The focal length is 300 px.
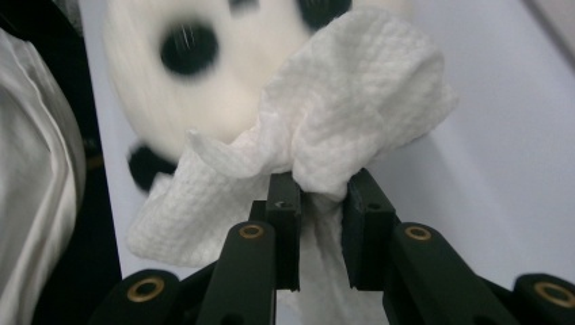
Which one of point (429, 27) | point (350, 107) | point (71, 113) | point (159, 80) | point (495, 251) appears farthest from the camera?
point (71, 113)

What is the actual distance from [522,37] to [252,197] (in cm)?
21.5

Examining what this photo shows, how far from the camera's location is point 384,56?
8.3cm

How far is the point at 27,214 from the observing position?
245 mm

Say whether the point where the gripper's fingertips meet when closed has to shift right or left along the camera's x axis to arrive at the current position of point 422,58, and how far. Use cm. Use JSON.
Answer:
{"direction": "right", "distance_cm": 2.9}

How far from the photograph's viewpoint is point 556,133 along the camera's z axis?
0.558 feet

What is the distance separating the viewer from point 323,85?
80 millimetres

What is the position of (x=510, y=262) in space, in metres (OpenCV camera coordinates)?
(0.114, 0.051, 0.150)

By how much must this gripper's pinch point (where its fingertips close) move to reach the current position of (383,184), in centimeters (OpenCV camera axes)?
(4.6, 0.6, 5.8)

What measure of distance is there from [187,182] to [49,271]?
257 mm

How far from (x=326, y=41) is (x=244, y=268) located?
0.195ft

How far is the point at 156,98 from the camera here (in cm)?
10.0

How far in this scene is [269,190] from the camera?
8.4 centimetres

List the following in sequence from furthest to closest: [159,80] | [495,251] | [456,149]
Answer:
[456,149], [495,251], [159,80]

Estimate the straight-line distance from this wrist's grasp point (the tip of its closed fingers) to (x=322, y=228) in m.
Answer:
0.02

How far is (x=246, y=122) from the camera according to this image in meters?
0.10

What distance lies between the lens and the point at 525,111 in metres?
0.18

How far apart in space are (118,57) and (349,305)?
0.409ft

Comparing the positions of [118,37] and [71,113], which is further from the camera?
[71,113]

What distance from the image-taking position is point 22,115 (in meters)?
0.26

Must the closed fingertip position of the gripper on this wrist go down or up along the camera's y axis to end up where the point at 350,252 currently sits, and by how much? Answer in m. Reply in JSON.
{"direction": "down", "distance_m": 0.018}

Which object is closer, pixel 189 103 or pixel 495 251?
pixel 189 103

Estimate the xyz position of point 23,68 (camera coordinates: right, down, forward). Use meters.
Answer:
(-0.262, -0.094, 0.291)

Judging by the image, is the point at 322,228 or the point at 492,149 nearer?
the point at 322,228

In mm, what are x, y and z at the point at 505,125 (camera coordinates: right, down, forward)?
(130, -22, 175)

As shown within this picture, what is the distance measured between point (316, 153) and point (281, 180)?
0.045 ft

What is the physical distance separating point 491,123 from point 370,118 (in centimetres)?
13.7
